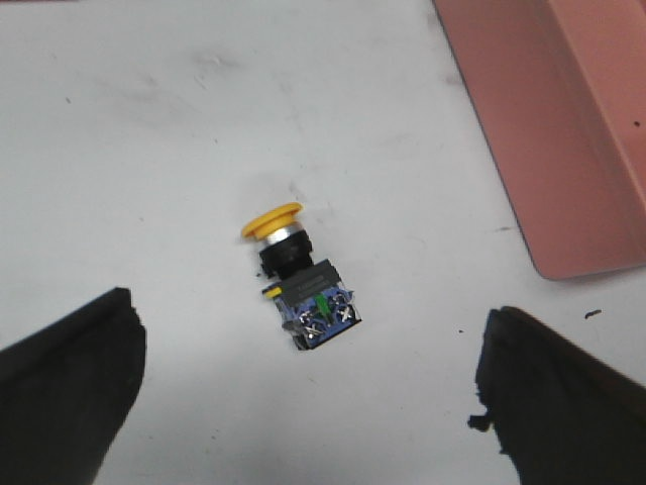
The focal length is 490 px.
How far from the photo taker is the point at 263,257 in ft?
0.887

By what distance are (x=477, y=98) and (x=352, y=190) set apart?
4.66 inches

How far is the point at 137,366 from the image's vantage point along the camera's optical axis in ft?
0.322

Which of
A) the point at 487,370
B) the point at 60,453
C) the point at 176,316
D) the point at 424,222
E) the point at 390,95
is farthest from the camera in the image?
the point at 390,95

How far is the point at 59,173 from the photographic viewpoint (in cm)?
27.6

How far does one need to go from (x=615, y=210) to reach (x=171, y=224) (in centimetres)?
23.9

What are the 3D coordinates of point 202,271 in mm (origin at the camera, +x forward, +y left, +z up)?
(278, 68, -29)

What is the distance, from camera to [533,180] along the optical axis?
31.5 centimetres

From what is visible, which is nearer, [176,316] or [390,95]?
[176,316]

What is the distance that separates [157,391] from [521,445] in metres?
0.206

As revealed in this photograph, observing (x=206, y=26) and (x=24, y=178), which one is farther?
(x=206, y=26)

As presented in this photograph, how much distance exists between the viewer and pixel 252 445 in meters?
0.256

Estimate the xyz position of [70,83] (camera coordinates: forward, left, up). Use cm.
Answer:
(29.4, 14.9, 8.0)

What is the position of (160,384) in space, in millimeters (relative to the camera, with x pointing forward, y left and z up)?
(253, 83, -84)

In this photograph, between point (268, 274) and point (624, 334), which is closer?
point (268, 274)

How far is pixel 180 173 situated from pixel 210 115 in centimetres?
4.4

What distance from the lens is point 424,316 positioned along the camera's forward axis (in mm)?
303

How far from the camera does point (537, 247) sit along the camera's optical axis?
32.4 centimetres

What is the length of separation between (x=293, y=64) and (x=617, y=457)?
0.311 m

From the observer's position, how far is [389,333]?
0.294m

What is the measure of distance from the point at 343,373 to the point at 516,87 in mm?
205

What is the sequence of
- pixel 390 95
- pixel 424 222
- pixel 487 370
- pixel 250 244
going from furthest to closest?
1. pixel 390 95
2. pixel 424 222
3. pixel 250 244
4. pixel 487 370

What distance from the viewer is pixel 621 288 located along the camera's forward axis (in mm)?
348
